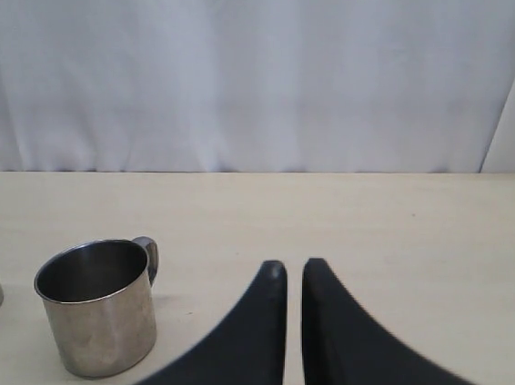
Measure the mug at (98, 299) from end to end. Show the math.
Physical size: about 11.1 cm
Edges: (94, 241), (104, 376)
Size in pixels = sqrt((104 - 94)^2 + (376 - 241)^2) = 135 px
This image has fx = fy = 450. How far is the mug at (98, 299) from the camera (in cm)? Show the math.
Depth = focal length * physical size / size in pixels = 450 * 11.1 / 135 = 37.0 cm
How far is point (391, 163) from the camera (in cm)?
72.4
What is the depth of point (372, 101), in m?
0.67
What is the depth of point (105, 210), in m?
0.61
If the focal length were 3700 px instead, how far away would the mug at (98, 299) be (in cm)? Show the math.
Depth = focal length * physical size / size in pixels = 3700 * 11.1 / 135 = 304.2 cm
